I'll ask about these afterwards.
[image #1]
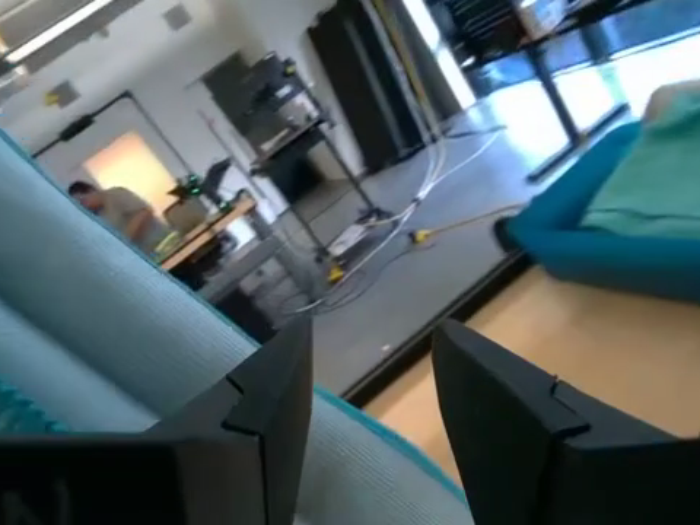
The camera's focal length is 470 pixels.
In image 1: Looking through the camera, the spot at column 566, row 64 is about 3.07 m away.
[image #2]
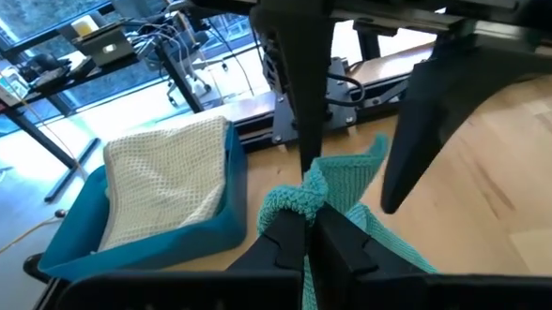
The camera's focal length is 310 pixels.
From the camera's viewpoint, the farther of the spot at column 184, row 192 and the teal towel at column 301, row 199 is the spot at column 184, row 192.
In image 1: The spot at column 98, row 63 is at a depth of 3.34 m.
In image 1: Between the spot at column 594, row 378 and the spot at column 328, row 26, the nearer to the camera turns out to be the spot at column 594, row 378.
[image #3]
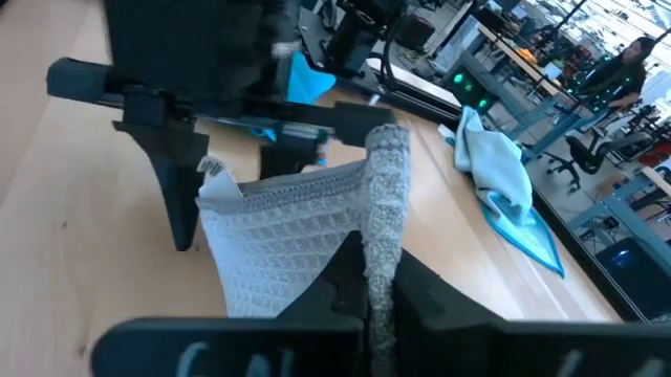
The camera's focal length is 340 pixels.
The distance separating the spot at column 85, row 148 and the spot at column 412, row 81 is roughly 0.63 m.
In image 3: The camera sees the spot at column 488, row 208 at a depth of 0.47 m.
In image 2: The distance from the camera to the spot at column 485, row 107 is 0.38 m.
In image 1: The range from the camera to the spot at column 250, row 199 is 3.13 m.
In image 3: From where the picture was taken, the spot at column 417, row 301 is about 0.06 m away.
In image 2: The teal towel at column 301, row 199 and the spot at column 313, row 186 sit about 0.01 m from each other.
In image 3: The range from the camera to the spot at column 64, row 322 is 0.16 m.
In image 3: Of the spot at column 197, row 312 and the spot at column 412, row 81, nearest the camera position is the spot at column 197, row 312.
